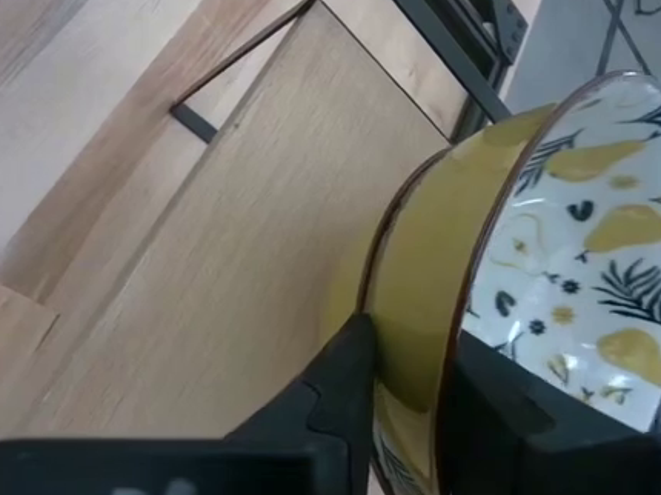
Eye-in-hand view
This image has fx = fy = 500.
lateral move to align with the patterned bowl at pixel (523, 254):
4.6 centimeters right
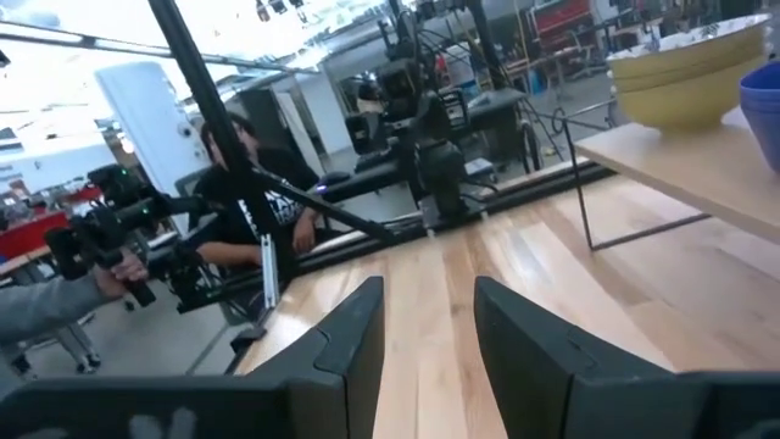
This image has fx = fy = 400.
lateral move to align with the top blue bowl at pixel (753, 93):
19.0 centimeters right
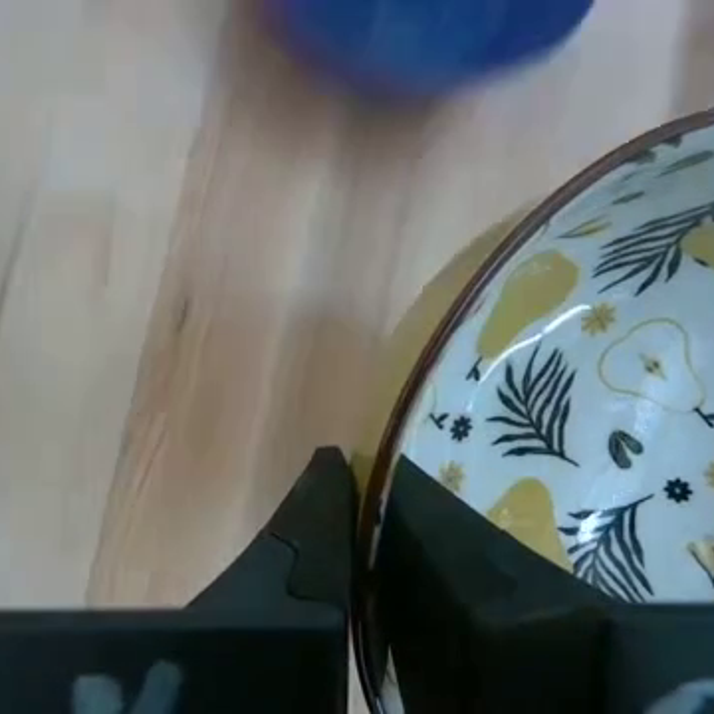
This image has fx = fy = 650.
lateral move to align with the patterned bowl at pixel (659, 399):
7.2 centimeters right
